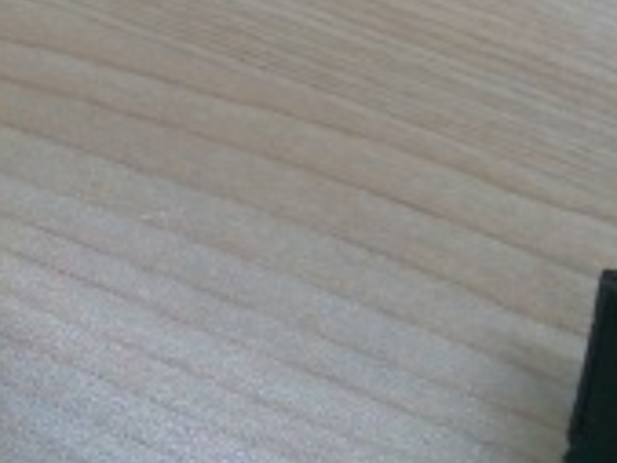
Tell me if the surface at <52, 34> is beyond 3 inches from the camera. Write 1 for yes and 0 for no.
1
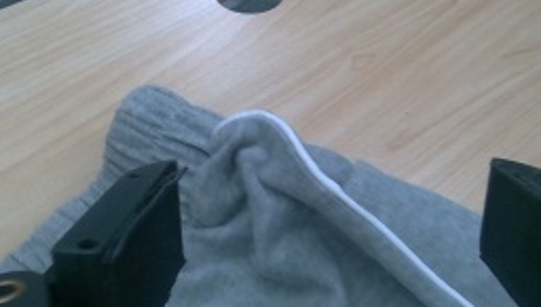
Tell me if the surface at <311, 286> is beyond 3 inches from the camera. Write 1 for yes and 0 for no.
1
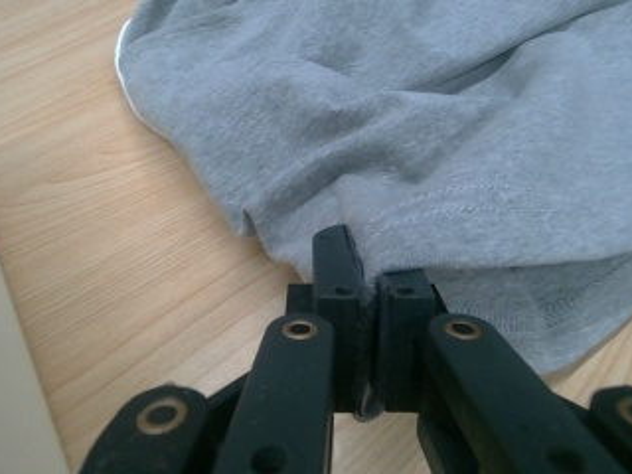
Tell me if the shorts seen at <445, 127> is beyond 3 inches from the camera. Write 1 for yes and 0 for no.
1
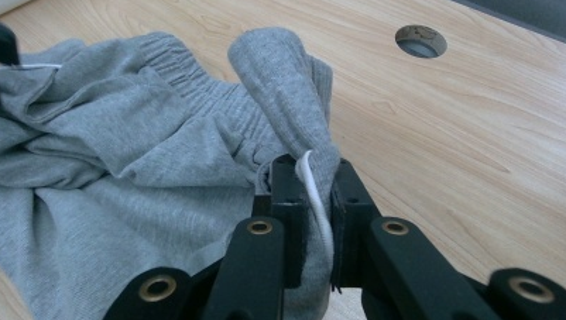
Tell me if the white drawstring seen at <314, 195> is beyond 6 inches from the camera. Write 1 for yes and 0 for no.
0
